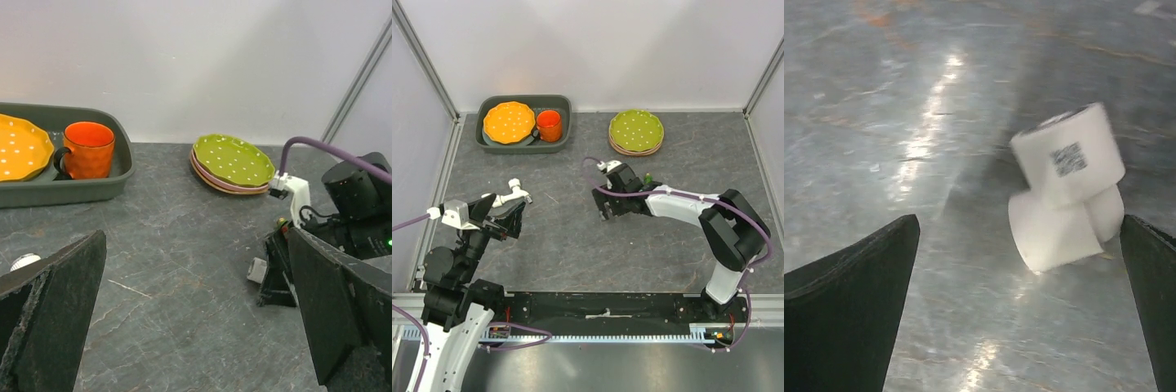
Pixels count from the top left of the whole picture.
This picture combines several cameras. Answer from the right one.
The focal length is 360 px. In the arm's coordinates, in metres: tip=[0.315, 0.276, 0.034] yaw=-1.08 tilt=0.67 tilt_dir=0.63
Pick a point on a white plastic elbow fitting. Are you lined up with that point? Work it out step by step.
White plastic elbow fitting: pixel (1066, 187)
Going straight down, the gripper lands at: (1019, 224)
Error right in the image ≈ 0.019 m
Error up in the image ≈ 0.019 m
Image right, in the arm's axes = (cos(yaw), sin(yaw)) = (cos(-1.08), sin(-1.08)) = (0.471, -0.882)
Image up, in the arm's axes = (-sin(yaw), cos(yaw)) = (0.882, 0.471)
Move = error right × image right + error up × image up = 0.019 × (0.471, -0.882) + 0.019 × (0.882, 0.471) = (0.026, -0.008) m
Target = tip + move = (0.315, 0.276) + (0.026, -0.008) = (0.341, 0.268) m
Length of the move = √(0.026² + (-0.008)²) = 0.027 m
Lined up (within 0.02 m)? 0.027 ≥ 0.02, so no
